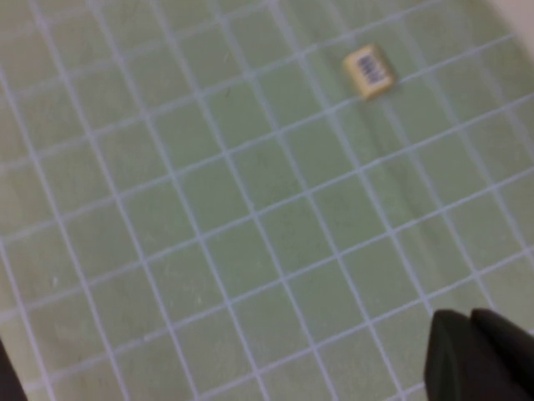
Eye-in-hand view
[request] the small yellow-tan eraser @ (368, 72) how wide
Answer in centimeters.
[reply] Roughly 3.0 cm.
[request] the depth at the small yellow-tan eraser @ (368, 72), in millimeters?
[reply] Roughly 374 mm.
